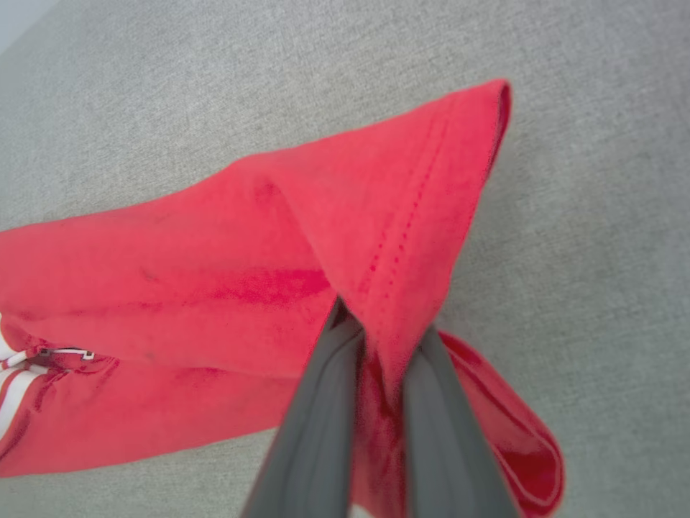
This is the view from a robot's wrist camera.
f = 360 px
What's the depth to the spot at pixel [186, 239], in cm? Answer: 18.2 centimeters
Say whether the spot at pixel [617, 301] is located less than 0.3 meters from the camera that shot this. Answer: yes
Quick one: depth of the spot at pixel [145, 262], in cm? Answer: 19.6 centimeters
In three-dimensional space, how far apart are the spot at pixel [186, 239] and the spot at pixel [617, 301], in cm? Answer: 19.2 centimeters
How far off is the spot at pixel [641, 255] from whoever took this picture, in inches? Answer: 4.7 inches
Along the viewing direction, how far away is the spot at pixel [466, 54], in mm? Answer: 152 millimeters
